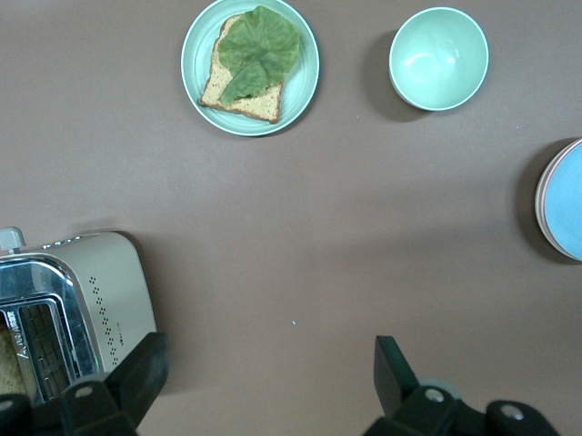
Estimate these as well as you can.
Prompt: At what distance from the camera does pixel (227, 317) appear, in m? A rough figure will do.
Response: Somewhere near 0.57 m.

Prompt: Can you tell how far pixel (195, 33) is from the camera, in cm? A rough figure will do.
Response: Estimated at 51 cm.

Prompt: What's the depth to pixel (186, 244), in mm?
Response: Somewhere near 557 mm.

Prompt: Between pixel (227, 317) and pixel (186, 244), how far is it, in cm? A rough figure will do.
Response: I get 14 cm.

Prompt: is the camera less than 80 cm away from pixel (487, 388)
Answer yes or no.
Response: Yes.

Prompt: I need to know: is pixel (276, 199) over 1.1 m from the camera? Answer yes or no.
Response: No.

